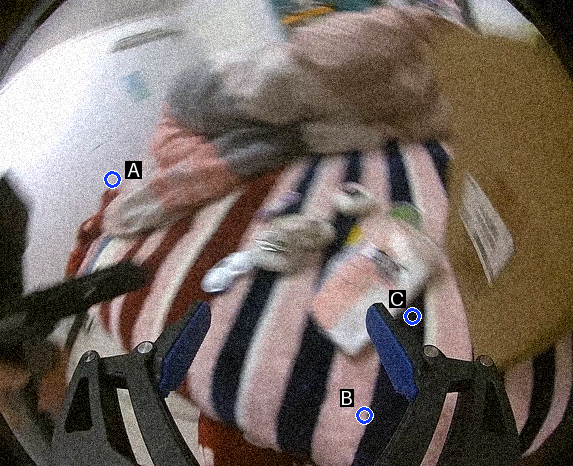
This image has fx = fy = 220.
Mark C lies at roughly 14.4 cm from the camera.
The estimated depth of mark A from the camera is 161.9 cm.
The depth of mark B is 11.1 cm.
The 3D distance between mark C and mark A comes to 243.4 cm.
